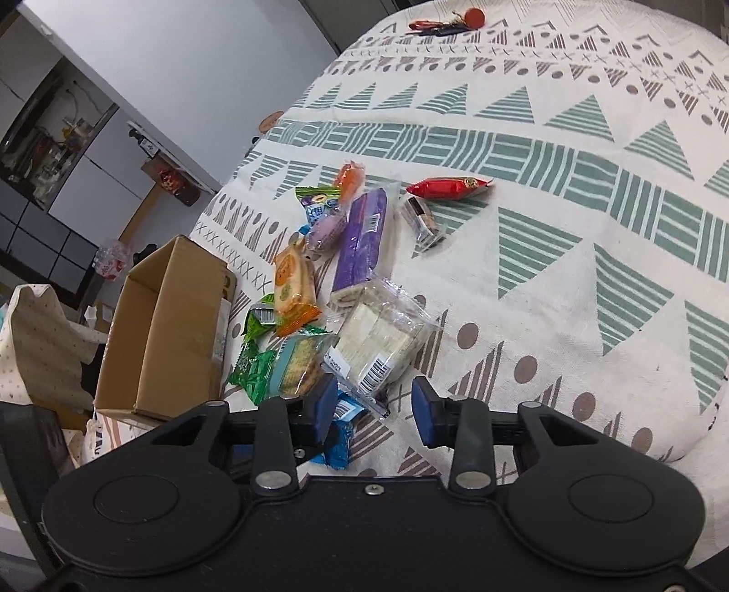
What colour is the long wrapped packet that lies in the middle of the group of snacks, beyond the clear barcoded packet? Purple
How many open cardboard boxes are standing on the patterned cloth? One
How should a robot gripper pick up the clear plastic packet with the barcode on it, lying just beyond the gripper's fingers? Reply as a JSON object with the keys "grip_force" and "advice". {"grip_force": "gentle", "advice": "Close the fingers softly across the packet's sides and lift slowly, so the thin wrapper isn't torn and the contents aren't crushed."}
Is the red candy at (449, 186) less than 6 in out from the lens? No.
